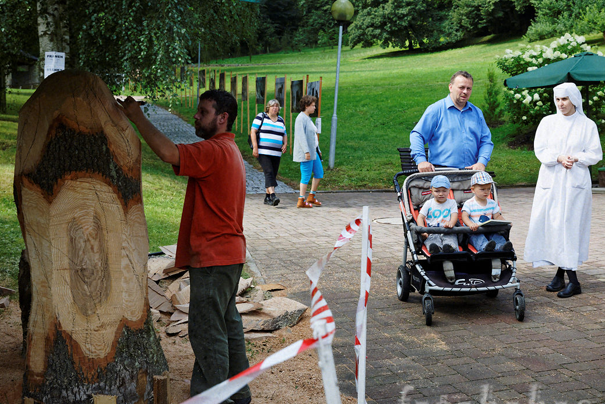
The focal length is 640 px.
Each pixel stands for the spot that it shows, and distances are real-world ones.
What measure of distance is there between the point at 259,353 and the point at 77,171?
7.02 ft

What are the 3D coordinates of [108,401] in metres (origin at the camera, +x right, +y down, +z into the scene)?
(-1.06, 1.09, 3.52)

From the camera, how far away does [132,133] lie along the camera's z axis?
12.1 feet

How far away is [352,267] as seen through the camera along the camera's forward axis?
25.4 feet

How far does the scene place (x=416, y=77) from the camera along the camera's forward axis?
37667 millimetres

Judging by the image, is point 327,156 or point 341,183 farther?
point 327,156

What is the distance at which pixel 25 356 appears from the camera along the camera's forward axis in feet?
13.5

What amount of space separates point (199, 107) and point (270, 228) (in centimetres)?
633

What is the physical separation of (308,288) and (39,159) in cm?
384

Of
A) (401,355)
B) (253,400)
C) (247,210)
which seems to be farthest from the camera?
(247,210)

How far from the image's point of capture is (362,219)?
3.91 m

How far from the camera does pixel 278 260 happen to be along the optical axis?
26.4 feet

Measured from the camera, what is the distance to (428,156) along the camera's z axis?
6.78 metres

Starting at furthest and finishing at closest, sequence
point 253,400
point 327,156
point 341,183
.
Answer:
point 327,156 → point 341,183 → point 253,400

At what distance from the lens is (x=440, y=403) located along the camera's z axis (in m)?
4.08

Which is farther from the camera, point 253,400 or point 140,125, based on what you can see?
point 253,400

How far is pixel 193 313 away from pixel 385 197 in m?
10.3

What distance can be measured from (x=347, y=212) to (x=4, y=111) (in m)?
16.8

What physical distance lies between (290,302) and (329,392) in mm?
3768

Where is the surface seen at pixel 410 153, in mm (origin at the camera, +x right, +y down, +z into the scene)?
(1152, -519, 6860)

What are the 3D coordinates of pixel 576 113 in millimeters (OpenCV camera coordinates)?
(2839, -916, 6669)

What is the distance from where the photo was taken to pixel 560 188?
21.8 ft

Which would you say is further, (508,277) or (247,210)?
(247,210)
